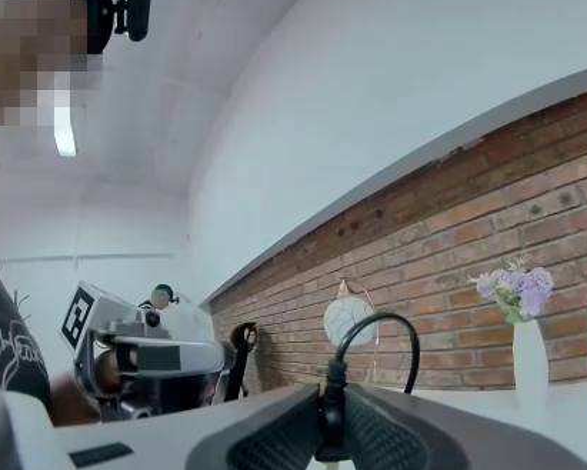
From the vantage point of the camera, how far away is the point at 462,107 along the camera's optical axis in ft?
1.341

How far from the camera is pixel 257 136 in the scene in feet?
4.271

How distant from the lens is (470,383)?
38.8cm

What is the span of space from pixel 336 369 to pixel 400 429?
0.051 metres

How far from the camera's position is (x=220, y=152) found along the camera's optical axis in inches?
75.75

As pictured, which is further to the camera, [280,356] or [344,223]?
[280,356]

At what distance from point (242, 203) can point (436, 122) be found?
1.150 meters

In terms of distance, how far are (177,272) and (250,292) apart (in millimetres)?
1605

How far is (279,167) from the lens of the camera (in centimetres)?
105.3

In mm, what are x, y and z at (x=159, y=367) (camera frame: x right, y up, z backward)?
(-106, -93, -134)

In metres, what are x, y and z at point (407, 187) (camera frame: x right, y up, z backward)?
(0.369, 0.169, -0.659)

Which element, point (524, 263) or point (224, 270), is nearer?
point (524, 263)

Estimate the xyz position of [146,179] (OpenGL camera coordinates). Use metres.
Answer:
(-1.993, 0.808, -2.776)

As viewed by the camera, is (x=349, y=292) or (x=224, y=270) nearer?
(x=349, y=292)

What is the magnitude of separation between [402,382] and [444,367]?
0.570 feet

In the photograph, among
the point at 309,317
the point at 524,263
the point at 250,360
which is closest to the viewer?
the point at 524,263

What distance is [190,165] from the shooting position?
9.047 feet

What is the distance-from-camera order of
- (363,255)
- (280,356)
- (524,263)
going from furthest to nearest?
(280,356), (363,255), (524,263)

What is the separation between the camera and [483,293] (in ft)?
1.063

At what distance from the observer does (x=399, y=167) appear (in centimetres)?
58.2

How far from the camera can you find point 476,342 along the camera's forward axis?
409 mm

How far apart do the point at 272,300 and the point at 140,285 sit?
6.724 ft

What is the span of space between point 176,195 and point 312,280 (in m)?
2.845
